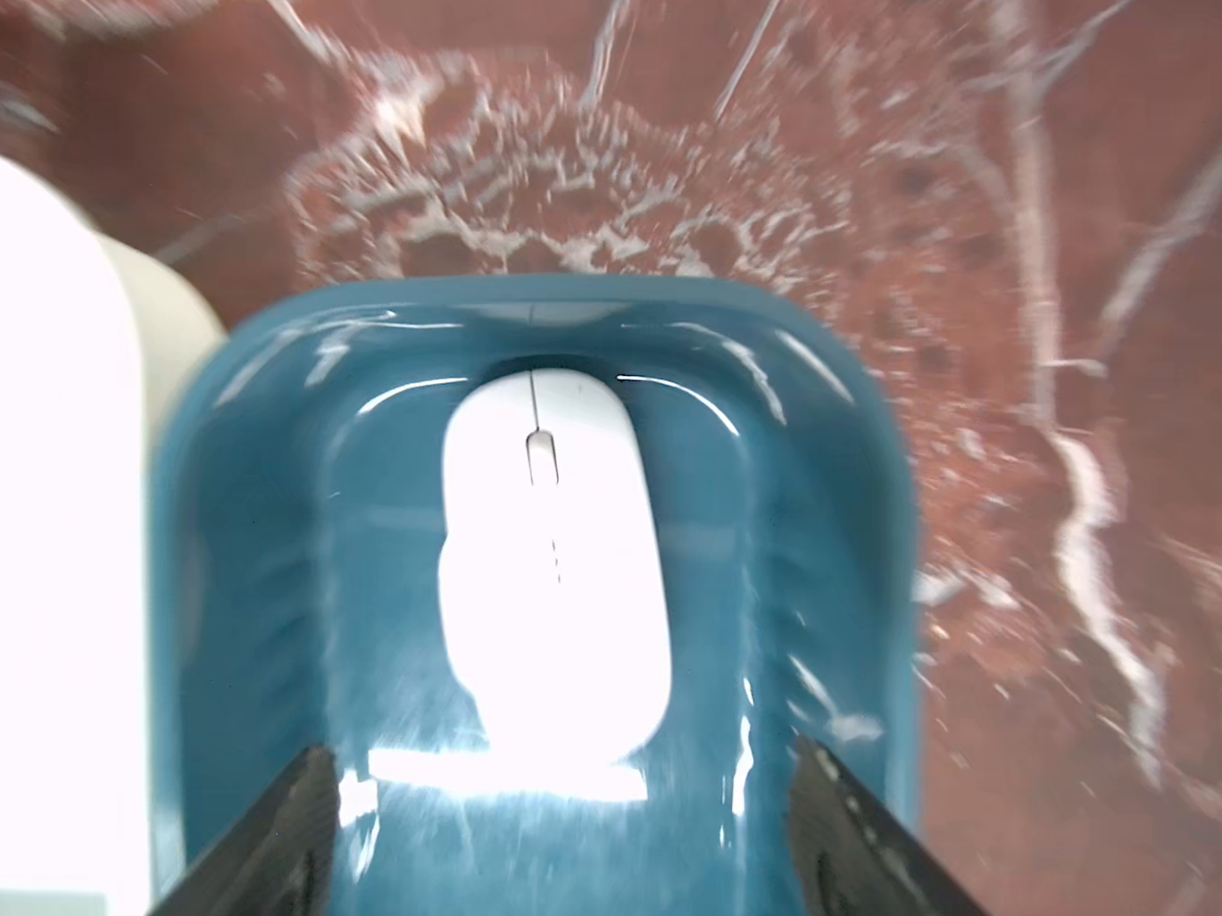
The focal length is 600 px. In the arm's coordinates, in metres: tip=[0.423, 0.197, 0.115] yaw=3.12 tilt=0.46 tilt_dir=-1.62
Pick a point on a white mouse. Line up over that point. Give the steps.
White mouse: at (548, 563)
Where the gripper would land: (562, 630)
Error right in the image: about -0.004 m
Error up in the image: about 0.018 m
Image right, in the arm's axes = (cos(yaw), sin(yaw)) = (cos(3.12), sin(3.12)) = (-1.000, 0.022)
Image up, in the arm's axes = (-sin(yaw), cos(yaw)) = (-0.022, -1.000)
Move = error right * image right + error up * image up = -0.004 * (-1.000, 0.022) + 0.018 * (-0.022, -1.000) = (0.004, -0.018) m
New position = tip + move = (0.423, 0.197) + (0.004, -0.018) = (0.427, 0.179) m
Distance to move = sqrt(0.004^2 + (-0.018)^2) = 0.018 m
Lined up before the move (within 0.02 m)? 0.018 < 0.02, so yes
